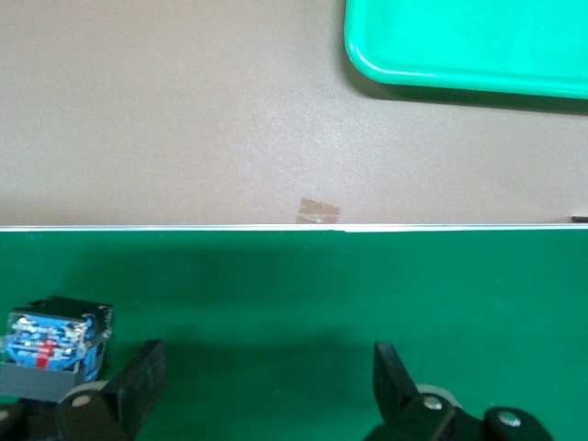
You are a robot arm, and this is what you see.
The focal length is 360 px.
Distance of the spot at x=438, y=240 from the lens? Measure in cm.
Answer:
~18.7 cm
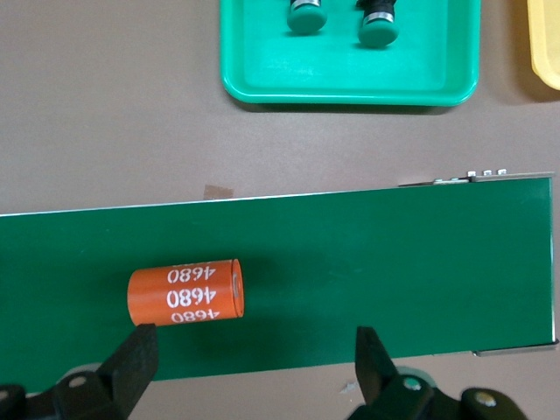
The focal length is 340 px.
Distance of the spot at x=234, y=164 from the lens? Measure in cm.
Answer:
~34.8 cm
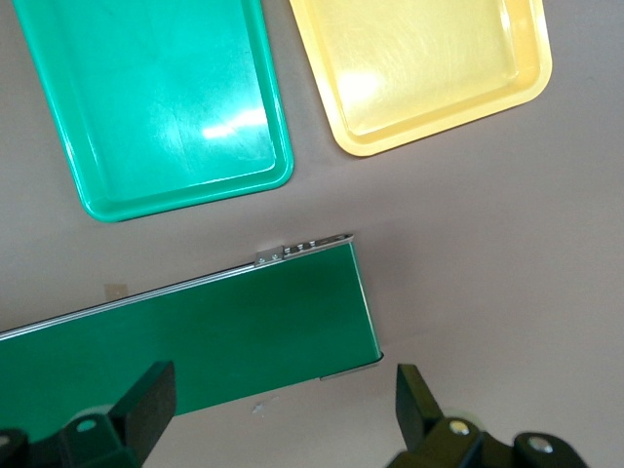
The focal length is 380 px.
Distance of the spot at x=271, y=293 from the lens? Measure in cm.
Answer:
~42.3 cm
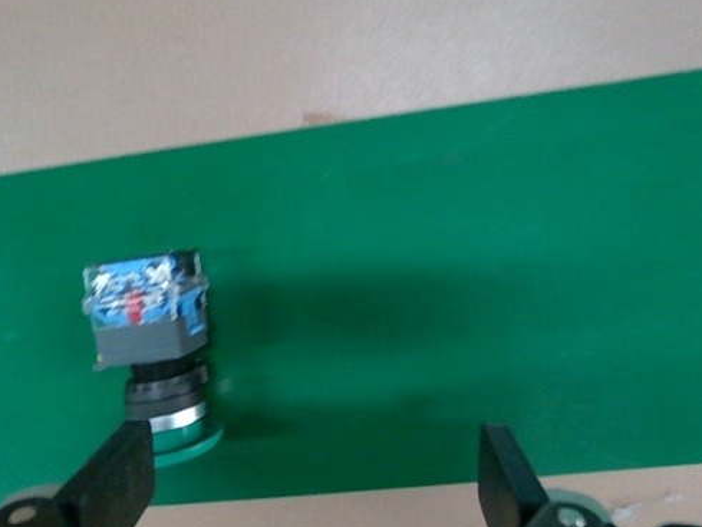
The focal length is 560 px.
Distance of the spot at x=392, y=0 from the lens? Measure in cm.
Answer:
~26.8 cm
